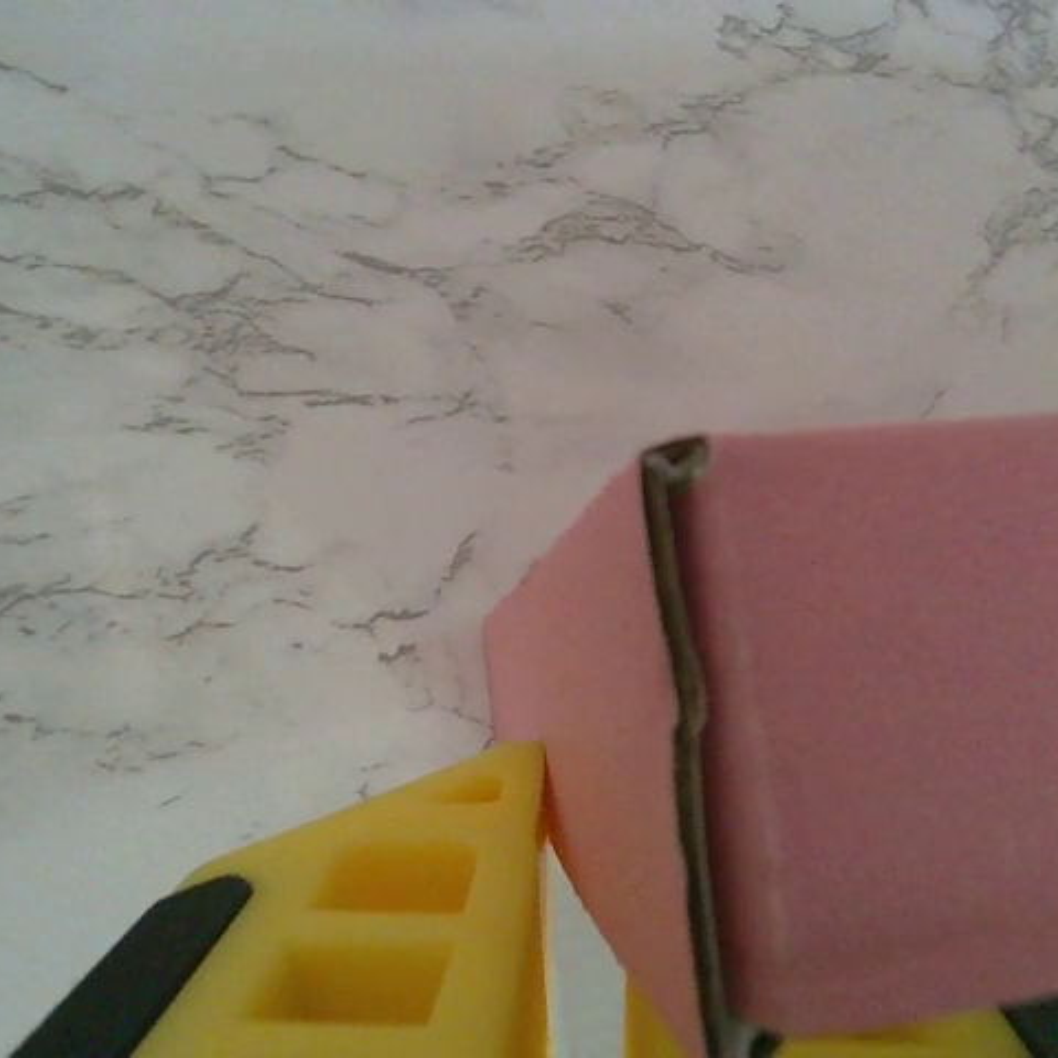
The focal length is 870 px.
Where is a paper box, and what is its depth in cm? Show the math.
Position in the image: (907, 710)
Endpoints: (880, 428), (920, 1017)
Size in pixels = √((920 − 880)² + (1017 − 428)²) = 590 px
Physical size ≈ 3.5 cm
Distance from the camera = focal length × physical size / size in pixels = 870 × 3.5 / 590 = 5.2 cm
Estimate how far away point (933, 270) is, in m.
0.223
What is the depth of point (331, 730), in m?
0.150
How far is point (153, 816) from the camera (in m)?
0.138
